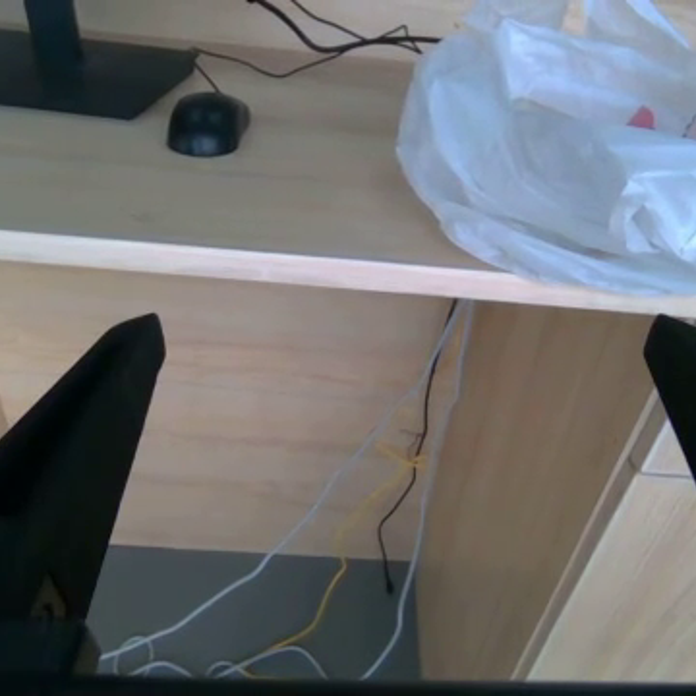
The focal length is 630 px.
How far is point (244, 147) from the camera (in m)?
0.459
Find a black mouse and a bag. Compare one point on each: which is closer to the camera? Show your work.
Black mouse: at (211, 116), depth: about 43.8 cm
Bag: at (606, 167), depth: about 25.2 cm
Comparison: 25.2 < 43.8
Closer: bag
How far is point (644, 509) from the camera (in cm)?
46.3
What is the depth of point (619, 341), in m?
0.460
